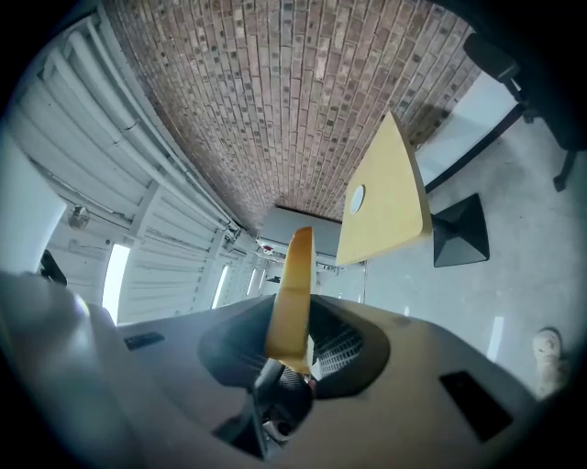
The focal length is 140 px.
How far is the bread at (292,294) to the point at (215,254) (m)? About 3.61 metres
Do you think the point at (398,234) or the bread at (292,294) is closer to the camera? The bread at (292,294)
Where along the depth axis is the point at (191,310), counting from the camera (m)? About 2.68 metres
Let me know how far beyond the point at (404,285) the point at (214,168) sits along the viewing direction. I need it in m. About 0.52 metres
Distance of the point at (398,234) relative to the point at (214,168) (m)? About 1.97 metres
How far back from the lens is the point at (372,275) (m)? About 1.59 metres
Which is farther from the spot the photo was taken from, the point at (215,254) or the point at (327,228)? The point at (215,254)
